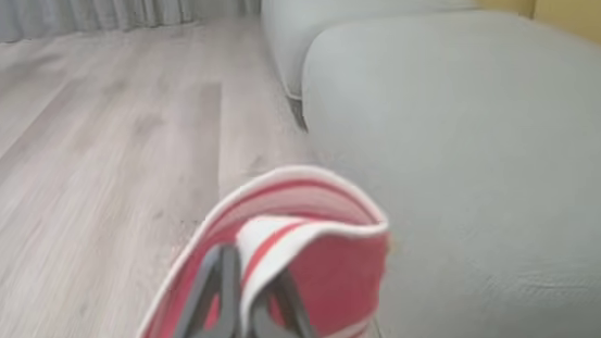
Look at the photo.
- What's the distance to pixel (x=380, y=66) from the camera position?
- 1051 mm
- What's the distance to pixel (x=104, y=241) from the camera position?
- 1192 mm
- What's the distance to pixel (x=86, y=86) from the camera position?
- 2308 mm
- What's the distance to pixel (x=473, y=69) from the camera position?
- 961 mm
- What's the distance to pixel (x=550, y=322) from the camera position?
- 497 mm
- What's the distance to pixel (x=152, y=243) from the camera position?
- 1177 mm
